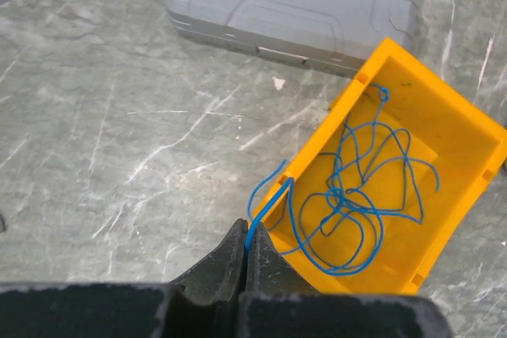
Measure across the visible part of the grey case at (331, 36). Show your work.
True size ≈ 18.2 cm
Edges: (189, 36), (411, 36)
Size in pixels = 411 − 189 = 222 px
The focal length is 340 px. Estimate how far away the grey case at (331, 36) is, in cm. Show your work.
Distance = focal length × true size / size in pixels = 340 × 18.2 / 222 = 27.9 cm
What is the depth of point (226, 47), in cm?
30.0
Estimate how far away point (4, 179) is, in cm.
28.5
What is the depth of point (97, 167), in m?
0.291
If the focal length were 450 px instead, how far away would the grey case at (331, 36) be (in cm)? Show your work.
Distance = focal length × true size / size in pixels = 450 × 18.2 / 222 = 36.9 cm
